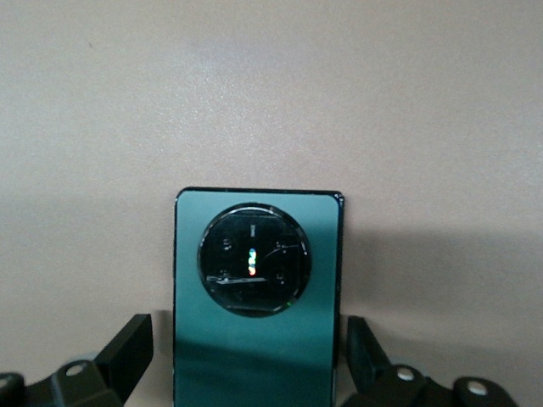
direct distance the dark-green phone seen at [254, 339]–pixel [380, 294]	5.8 cm
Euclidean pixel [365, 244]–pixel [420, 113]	6.1 cm
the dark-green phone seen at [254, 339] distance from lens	14.1 cm
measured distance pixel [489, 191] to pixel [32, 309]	21.9 cm
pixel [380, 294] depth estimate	14.2 cm
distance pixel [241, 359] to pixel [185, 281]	4.1 cm
